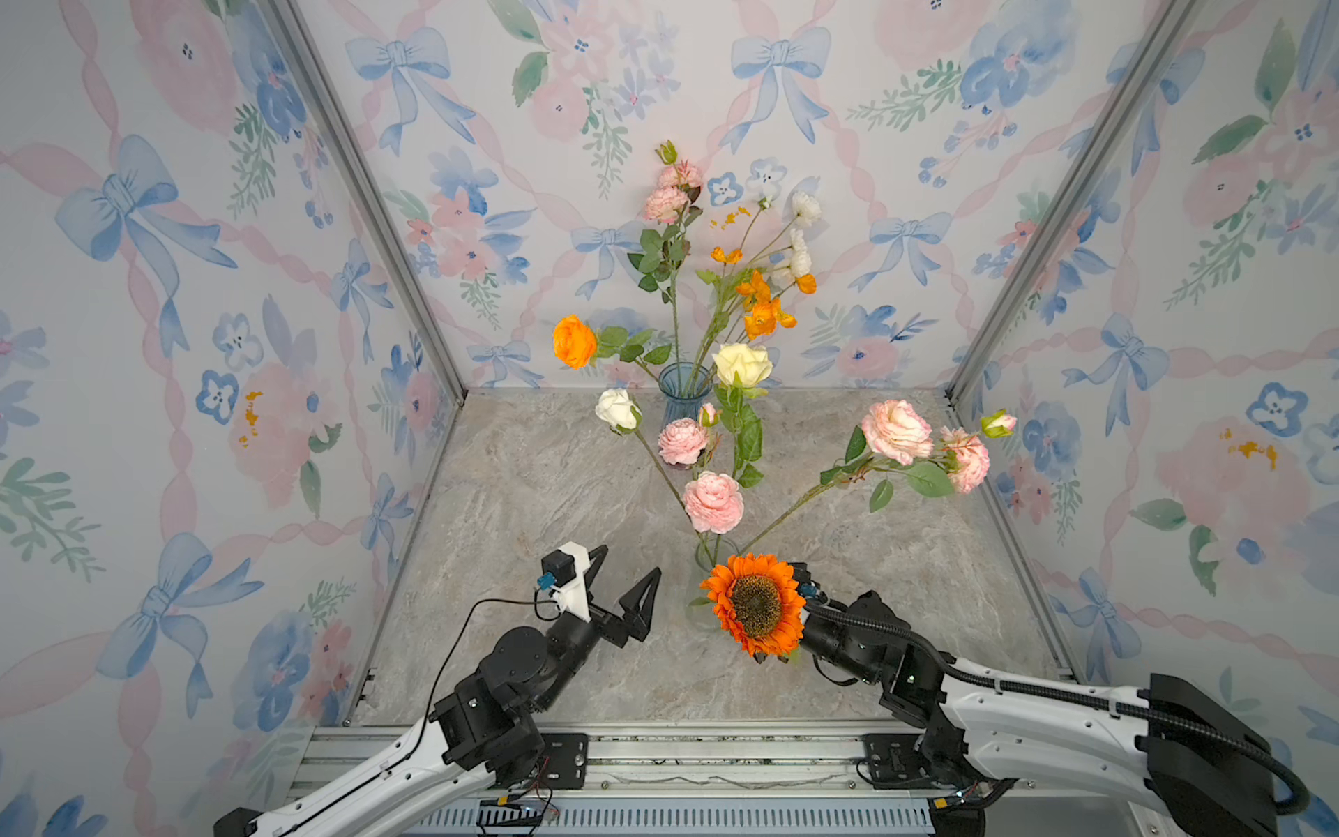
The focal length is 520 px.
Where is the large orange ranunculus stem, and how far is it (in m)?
(576, 342), 0.719 m
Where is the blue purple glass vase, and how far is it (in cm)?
(683, 385), 99.2 cm
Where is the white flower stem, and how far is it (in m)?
(788, 250), 0.885 m
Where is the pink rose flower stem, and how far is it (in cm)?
(660, 248), 88.0 cm
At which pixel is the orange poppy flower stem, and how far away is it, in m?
(763, 312), 0.834 m
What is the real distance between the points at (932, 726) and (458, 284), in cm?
107.8
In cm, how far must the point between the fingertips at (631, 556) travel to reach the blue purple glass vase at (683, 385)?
40.1
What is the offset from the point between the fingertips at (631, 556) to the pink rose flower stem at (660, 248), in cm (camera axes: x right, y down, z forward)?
3.3, -48.1, 18.1
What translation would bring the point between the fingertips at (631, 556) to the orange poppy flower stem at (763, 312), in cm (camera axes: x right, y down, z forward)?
20.0, -36.1, 13.5
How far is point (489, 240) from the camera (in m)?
0.976
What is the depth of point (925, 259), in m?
1.009
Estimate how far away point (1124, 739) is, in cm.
45.8
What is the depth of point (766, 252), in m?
0.906
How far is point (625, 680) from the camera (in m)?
0.834
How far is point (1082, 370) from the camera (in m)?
0.890
